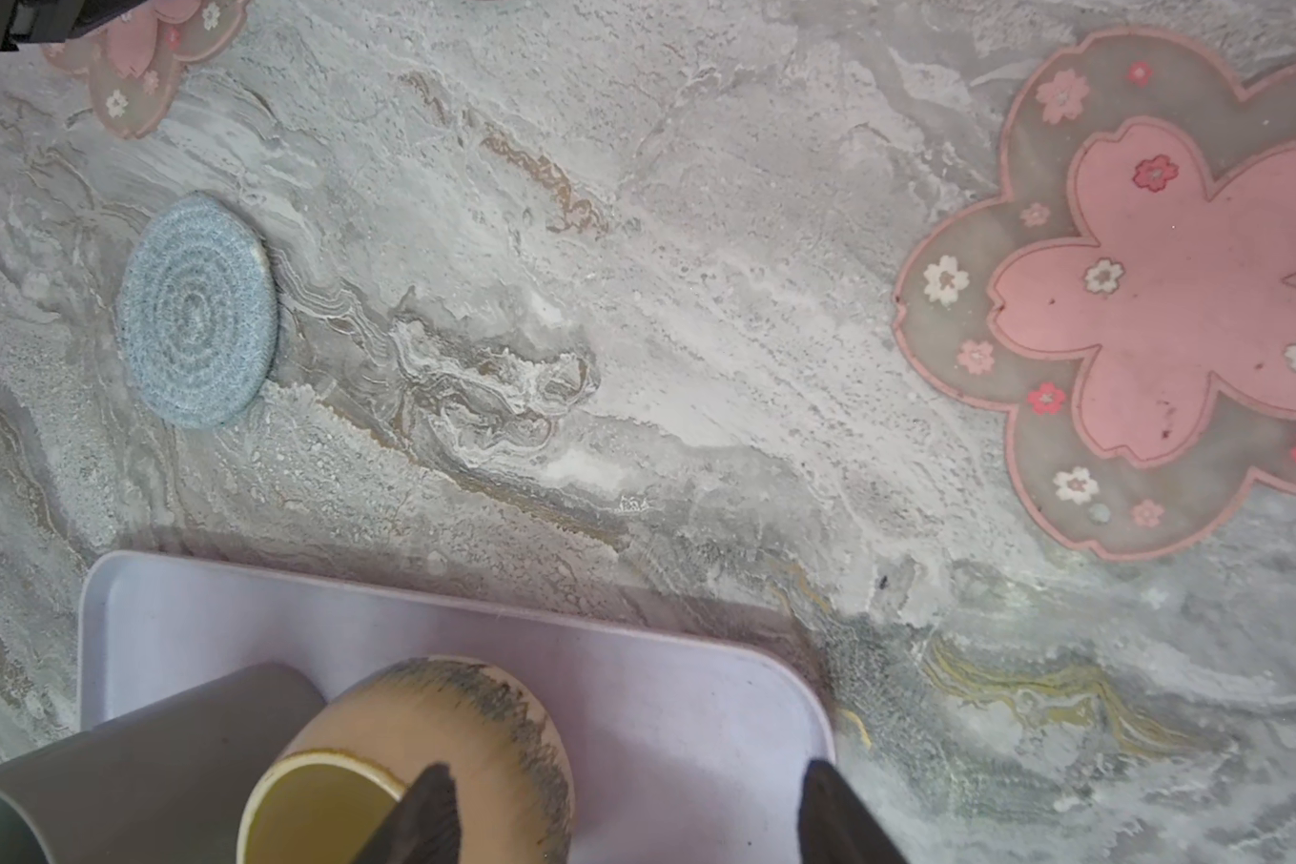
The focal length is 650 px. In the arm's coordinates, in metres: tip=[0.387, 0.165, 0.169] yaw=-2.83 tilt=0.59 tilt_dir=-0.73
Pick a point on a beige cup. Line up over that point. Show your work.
Beige cup: at (449, 711)
Spot straight below the gripper: (749, 590)
Gap right in the image ~ -0.089 m
Gap up in the image ~ -0.030 m
Image right, in the arm's axes = (cos(yaw), sin(yaw)) = (cos(-2.83), sin(-2.83)) = (-0.952, -0.307)
Image up, in the arm's axes = (-sin(yaw), cos(yaw)) = (0.307, -0.952)
Move = gap right * image right + gap up * image up = -0.089 * (-0.952, -0.307) + (-0.030) * (0.307, -0.952) = (0.076, 0.056) m
Goal = tip + move = (0.387, 0.165) + (0.076, 0.056) = (0.463, 0.221) m
Length of the move = sqrt(0.076**2 + 0.056**2) = 0.094 m
Lined up to begin with (within 0.02 m)? 0.094 >= 0.02, so no
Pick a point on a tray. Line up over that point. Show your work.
Tray: at (690, 723)
Spot straight below the gripper: (749, 590)
Gap right in the image ~ -0.023 m
Gap up in the image ~ -0.048 m
Image right, in the arm's axes = (cos(yaw), sin(yaw)) = (cos(-2.83), sin(-2.83)) = (-0.952, -0.307)
Image up, in the arm's axes = (-sin(yaw), cos(yaw)) = (0.307, -0.952)
Move = gap right * image right + gap up * image up = -0.023 * (-0.952, -0.307) + (-0.048) * (0.307, -0.952) = (0.007, 0.053) m
Goal = tip + move = (0.387, 0.165) + (0.007, 0.053) = (0.394, 0.218) m
Length of the move = sqrt(0.007**2 + 0.053**2) = 0.053 m
Lined up to begin with (within 0.02 m)? 0.053 >= 0.02, so no
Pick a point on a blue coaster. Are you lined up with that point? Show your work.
Blue coaster: at (195, 306)
Spot straight below the gripper: (749, 590)
Gap right in the image ~ -0.276 m
Gap up in the image ~ 0.119 m
Image right, in the arm's axes = (cos(yaw), sin(yaw)) = (cos(-2.83), sin(-2.83)) = (-0.952, -0.307)
Image up, in the arm's axes = (-sin(yaw), cos(yaw)) = (0.307, -0.952)
Move = gap right * image right + gap up * image up = -0.276 * (-0.952, -0.307) + 0.119 * (0.307, -0.952) = (0.299, -0.029) m
Goal = tip + move = (0.387, 0.165) + (0.299, -0.029) = (0.686, 0.136) m
Length of the move = sqrt(0.299**2 + (-0.029)**2) = 0.300 m
Lined up (within 0.02 m)? 0.300 >= 0.02, so no
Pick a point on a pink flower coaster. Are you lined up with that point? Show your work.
Pink flower coaster: at (1200, 314)
Spot straight below the gripper: (749, 590)
Gap right in the image ~ 0.139 m
Gap up in the image ~ 0.088 m
Image right, in the arm's axes = (cos(yaw), sin(yaw)) = (cos(-2.83), sin(-2.83)) = (-0.952, -0.307)
Image up, in the arm's axes = (-sin(yaw), cos(yaw)) = (0.307, -0.952)
Move = gap right * image right + gap up * image up = 0.139 * (-0.952, -0.307) + 0.088 * (0.307, -0.952) = (-0.105, -0.126) m
Goal = tip + move = (0.387, 0.165) + (-0.105, -0.126) = (0.282, 0.039) m
Length of the move = sqrt((-0.105)**2 + (-0.126)**2) = 0.164 m
Lined up (within 0.02 m)? 0.164 >= 0.02, so no
